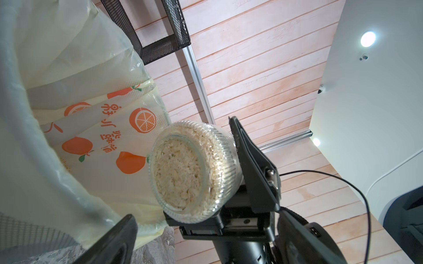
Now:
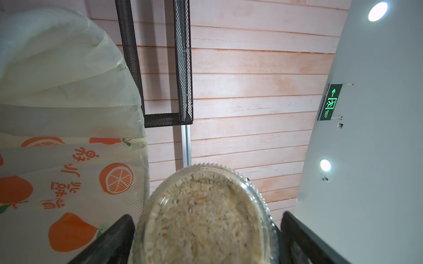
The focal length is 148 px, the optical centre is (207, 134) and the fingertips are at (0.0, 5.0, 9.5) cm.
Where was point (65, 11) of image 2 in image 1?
out of view
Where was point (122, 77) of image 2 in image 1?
[101, 24]
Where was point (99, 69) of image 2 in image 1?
[76, 27]
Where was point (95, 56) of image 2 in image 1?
[64, 15]
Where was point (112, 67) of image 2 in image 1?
[85, 18]
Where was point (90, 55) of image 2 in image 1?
[59, 16]
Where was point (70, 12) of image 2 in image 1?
out of view
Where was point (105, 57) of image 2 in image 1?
[73, 11]
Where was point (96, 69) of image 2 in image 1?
[74, 28]
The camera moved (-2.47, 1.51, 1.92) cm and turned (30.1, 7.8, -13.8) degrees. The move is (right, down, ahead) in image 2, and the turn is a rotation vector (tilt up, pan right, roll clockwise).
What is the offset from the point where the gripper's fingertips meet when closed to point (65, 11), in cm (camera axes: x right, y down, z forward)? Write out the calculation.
Same point in image 1: out of view, so can't triangulate
Depth by eye ≈ 10.2 cm
Right of the camera ≈ -9.8 cm
Down from the camera ≈ -8.0 cm
From the fingertips = (right, down, depth) − fingertips = (-9.8, -8.0, 10.2) − (0.0, 5.0, 9.5) = (-9.8, -13.0, 0.7) cm
Would closing now pinch that exact spot? no
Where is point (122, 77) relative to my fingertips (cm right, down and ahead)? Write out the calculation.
Same point in image 1: (101, 24)
Lens distortion: small
With the camera's turn undone = (101, 24) rotated by (-30.1, -7.8, 13.8) degrees = (115, 93)
Shift in y = 93 − 77 = 16 px
Pixels from centre = 93 − 134 = -41 px
Depth = (focal length × move down − pixels from centre × move ahead) ÷ shift = (148 × 1.51 − (-41) × 1.92) ÷ 16 = (223.48 − (-78.72)) ÷ 16 = 302.2 ÷ 16 = 18.9 cm
Right of the camera ≈ -10.8 cm
Down from the camera ≈ -6.9 cm
From the fingertips = (right, down, depth) − fingertips = (-10.8, -6.9, 18.9) − (0.0, 5.0, 9.5) = (-10.8, -11.9, 9.4) cm
Would closing now pinch that exact spot? no
